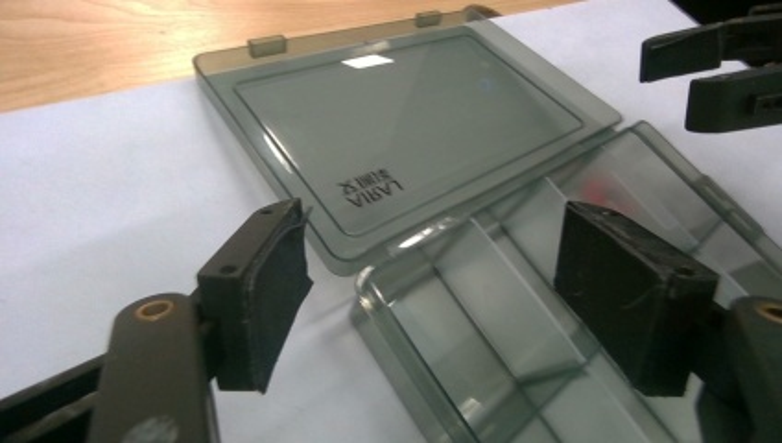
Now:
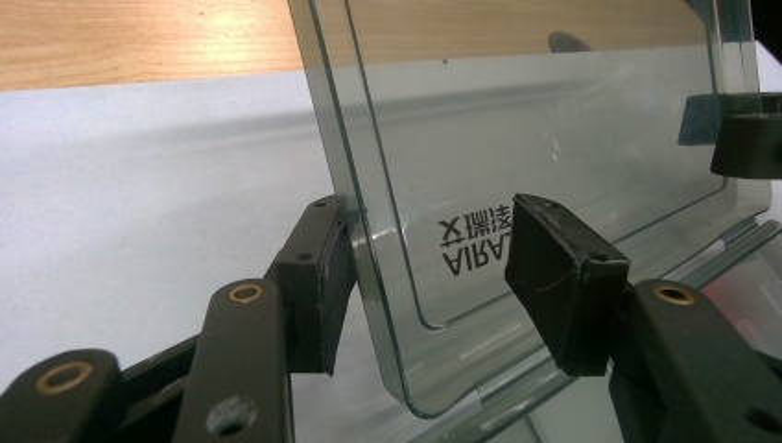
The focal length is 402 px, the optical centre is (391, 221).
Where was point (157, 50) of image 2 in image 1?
[132, 66]
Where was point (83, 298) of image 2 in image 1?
[114, 238]
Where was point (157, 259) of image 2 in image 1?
[161, 209]
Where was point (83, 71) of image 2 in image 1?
[77, 89]
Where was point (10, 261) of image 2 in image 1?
[59, 219]
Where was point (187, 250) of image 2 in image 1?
[181, 201]
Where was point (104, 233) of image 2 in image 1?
[119, 196]
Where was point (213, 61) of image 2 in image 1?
[177, 69]
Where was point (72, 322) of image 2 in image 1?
[110, 253]
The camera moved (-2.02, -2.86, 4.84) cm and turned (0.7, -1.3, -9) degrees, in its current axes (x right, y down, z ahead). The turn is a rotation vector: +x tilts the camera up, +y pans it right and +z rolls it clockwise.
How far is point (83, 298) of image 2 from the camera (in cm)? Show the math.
Match in image 1: (114, 238)
Lens distortion: small
With the camera's turn undone = (114, 238) rotated by (-0.7, 1.3, 9) degrees = (128, 200)
Shift in y = 200 - 298 = -98 px
Pixels from centre = 200 - 221 = -21 px
Depth = (focal length * move down - pixels from centre * move ahead) / shift = (402 * (-2.86) - (-21) * 4.84) / (-98) = (-1149.72 - (-101.64)) / (-98) = -1048.08 / (-98) = 10.7 cm
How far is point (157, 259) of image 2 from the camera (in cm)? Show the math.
Match in image 1: (161, 209)
Lens distortion: small
With the camera's turn undone = (161, 209) rotated by (-0.7, 1.3, 9) degrees = (177, 179)
Shift in y = 179 - 259 = -80 px
Pixels from centre = 179 - 221 = -42 px
Depth = (focal length * move down - pixels from centre * move ahead) / shift = (402 * (-2.86) - (-42) * 4.84) / (-80) = (-1149.72 - (-203.28)) / (-80) = -946.44 / (-80) = 11.8 cm
